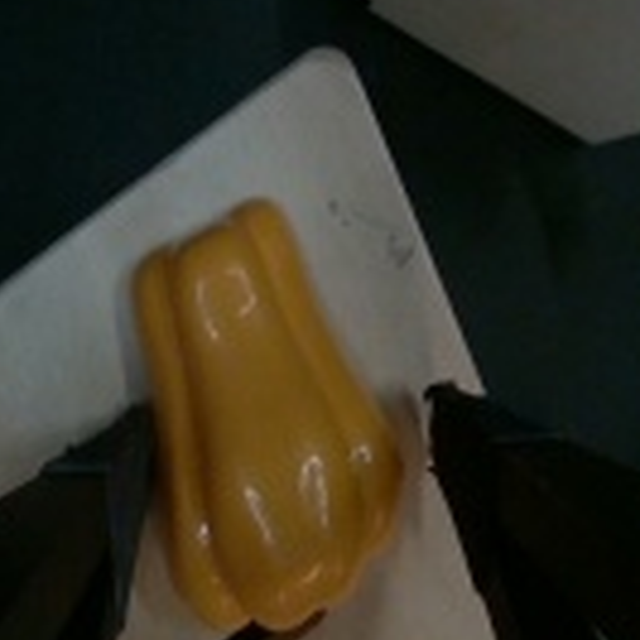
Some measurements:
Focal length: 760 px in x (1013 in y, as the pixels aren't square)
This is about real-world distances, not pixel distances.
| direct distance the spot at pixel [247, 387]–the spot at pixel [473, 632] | 7.1 cm |
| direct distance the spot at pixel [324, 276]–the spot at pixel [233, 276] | 2.4 cm |
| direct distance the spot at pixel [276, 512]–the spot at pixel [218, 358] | 2.3 cm |
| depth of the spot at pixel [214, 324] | 13.6 cm |
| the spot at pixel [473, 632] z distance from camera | 16.9 cm |
